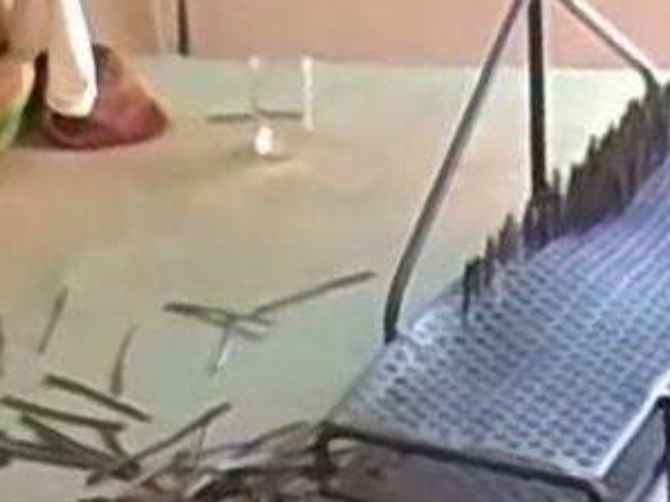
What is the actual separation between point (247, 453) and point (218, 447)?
2.1 centimetres

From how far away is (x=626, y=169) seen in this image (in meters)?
1.076

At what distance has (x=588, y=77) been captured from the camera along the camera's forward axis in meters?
1.356

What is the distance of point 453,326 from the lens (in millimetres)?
928

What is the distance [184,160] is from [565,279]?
0.609 metres

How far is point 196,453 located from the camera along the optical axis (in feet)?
3.151

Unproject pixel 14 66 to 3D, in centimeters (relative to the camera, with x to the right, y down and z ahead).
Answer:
(-29.1, -16.8, 152.5)

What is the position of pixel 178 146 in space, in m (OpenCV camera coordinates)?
(-0.141, -0.094, 1.512)

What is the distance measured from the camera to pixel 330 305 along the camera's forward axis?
1.164 m

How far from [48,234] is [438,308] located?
1.531 ft

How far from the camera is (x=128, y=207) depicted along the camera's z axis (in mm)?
1295

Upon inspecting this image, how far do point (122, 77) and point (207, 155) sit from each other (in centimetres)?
12.3

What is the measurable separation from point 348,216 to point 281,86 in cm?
28.6

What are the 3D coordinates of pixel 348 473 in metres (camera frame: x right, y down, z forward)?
(0.007, 0.116, 0.869)

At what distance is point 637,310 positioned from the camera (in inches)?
38.38

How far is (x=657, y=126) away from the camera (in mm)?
1146

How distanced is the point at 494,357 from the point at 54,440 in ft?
0.921

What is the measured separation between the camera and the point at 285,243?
1.290 m
